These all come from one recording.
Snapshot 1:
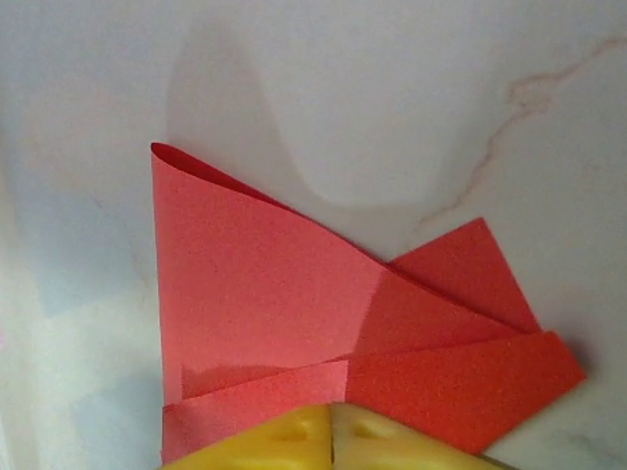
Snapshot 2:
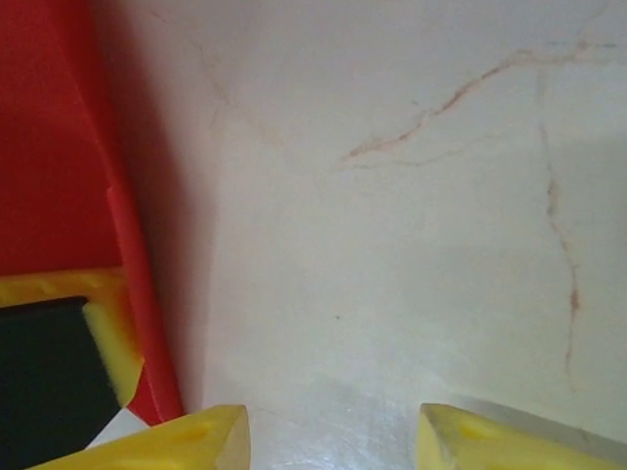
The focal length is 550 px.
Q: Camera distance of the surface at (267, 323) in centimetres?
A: about 13.8 cm
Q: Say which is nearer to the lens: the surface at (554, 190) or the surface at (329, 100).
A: the surface at (554, 190)
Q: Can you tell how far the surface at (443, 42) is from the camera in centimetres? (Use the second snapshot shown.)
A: about 7.8 cm
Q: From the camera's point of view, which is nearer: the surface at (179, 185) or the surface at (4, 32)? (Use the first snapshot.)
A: the surface at (179, 185)
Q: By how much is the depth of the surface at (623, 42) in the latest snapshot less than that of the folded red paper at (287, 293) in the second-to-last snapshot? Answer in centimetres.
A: 2.8 cm
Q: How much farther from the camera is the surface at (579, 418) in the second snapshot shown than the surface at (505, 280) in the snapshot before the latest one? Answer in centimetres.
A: 2.1 cm
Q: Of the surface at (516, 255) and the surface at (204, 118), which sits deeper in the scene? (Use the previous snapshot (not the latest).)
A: the surface at (204, 118)
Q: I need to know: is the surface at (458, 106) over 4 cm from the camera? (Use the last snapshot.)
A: yes
